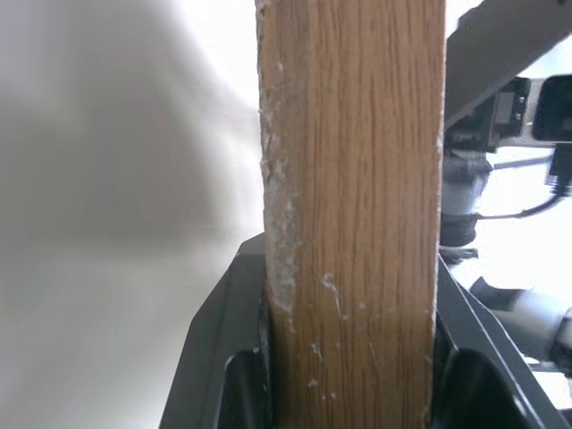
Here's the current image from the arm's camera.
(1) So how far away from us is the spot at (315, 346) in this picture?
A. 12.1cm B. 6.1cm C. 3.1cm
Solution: B. 6.1cm
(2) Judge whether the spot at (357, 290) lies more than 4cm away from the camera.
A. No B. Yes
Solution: B. Yes
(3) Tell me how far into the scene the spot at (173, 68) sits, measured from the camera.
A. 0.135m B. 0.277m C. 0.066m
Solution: A. 0.135m
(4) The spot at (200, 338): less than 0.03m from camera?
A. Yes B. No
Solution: B. No
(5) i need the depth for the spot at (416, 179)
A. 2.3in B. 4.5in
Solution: A. 2.3in
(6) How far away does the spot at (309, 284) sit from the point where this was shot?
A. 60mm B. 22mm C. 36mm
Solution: A. 60mm
